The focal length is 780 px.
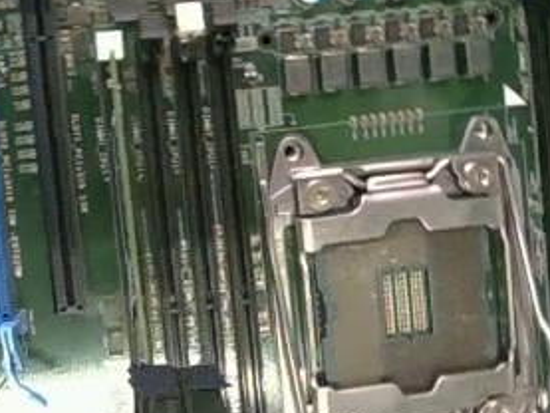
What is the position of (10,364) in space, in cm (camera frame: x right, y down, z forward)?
(-7.1, 4.3, 20.5)

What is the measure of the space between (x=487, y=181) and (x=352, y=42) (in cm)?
5.5

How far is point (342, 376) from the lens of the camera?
0.235 metres

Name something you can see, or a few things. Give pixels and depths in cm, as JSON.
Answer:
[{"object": "CPU socket", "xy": [406, 296], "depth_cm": 23.7}]

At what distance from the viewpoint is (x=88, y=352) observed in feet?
0.728

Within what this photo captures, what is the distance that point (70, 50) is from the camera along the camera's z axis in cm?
21.1

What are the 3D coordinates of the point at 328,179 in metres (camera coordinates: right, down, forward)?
(0.015, -0.008, 0.227)

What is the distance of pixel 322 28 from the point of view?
225 millimetres

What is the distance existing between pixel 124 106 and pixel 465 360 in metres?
0.124

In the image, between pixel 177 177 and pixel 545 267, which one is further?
pixel 545 267

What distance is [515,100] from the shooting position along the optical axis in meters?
0.240

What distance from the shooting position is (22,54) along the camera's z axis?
0.209 metres

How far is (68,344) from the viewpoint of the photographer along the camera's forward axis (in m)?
0.221

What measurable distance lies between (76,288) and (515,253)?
128mm

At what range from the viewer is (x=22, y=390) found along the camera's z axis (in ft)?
0.712

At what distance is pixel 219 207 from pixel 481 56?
85mm

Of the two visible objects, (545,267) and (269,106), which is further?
(545,267)
